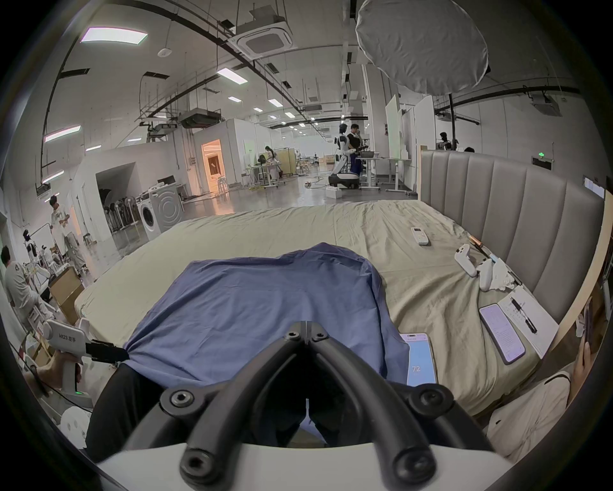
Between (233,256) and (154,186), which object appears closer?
(233,256)

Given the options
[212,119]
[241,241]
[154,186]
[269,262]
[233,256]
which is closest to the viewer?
[269,262]

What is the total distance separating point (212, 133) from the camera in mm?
5971

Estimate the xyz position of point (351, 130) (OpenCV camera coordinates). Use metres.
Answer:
(1.081, -2.813, 3.771)

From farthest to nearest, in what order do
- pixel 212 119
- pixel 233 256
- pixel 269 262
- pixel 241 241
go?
1. pixel 212 119
2. pixel 241 241
3. pixel 233 256
4. pixel 269 262

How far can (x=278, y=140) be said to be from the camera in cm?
671.9

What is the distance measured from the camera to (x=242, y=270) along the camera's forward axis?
54.6cm

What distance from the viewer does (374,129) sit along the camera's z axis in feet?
15.512

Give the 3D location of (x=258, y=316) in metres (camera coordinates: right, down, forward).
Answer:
(-0.108, 0.160, 0.378)

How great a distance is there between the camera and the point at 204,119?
203.34 inches

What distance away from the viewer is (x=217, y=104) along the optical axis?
5.496m

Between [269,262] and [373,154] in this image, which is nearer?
[269,262]

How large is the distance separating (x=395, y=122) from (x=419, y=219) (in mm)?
3757

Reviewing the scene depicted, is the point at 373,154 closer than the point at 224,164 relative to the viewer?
Yes

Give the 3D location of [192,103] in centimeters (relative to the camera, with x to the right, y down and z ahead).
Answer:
(-458.7, -574.3, 482.7)

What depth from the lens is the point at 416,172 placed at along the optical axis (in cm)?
288.6

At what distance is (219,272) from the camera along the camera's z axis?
1.785ft

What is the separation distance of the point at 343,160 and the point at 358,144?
2.125 ft

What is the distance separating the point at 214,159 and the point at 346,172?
19.041ft

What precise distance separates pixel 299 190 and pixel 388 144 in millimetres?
3314

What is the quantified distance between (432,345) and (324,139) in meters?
7.714

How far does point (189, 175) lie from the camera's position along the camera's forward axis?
623.5 cm

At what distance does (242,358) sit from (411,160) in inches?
162.33
